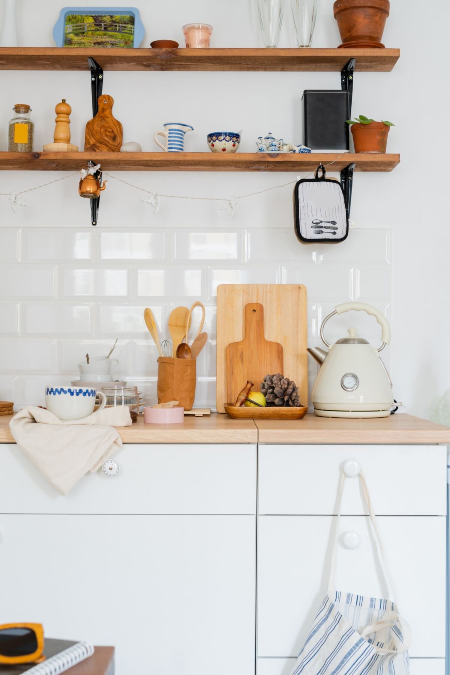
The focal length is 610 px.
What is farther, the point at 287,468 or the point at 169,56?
the point at 169,56

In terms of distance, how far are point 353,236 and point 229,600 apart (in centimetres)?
120

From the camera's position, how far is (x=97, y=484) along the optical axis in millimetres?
1457

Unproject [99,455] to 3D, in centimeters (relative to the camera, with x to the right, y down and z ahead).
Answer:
(-29, 27, 142)

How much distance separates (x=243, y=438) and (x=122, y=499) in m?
0.32

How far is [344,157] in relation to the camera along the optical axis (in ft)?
6.23

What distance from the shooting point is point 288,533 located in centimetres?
145

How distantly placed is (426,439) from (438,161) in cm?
105

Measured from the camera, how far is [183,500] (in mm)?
1452

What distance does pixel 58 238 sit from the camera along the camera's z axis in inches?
80.1

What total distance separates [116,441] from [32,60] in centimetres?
131

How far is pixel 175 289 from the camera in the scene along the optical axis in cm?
203

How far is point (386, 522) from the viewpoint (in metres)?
1.45

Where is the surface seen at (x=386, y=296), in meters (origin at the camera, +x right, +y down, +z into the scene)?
(0.54, -0.14, 2.04)

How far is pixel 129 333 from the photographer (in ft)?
6.63

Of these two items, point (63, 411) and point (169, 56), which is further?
point (169, 56)

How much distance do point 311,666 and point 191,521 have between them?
0.41 meters

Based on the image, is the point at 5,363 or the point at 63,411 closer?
the point at 63,411

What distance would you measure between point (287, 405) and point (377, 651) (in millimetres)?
663

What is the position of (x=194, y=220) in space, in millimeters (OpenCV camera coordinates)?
(-103, -391, 2037)

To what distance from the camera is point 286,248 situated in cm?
203
